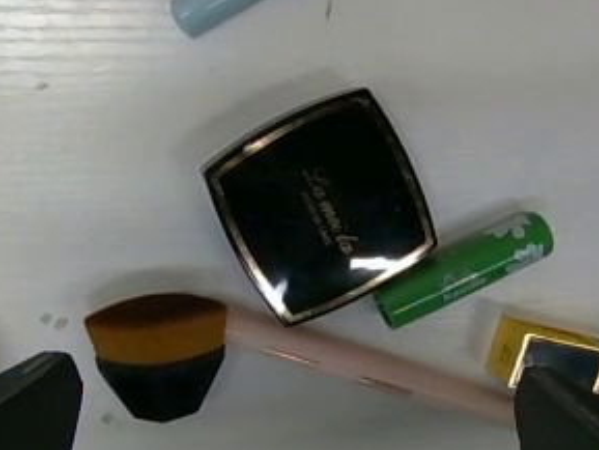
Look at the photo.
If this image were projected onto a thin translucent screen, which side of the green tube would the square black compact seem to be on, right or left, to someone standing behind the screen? Right
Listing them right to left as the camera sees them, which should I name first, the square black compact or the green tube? The green tube
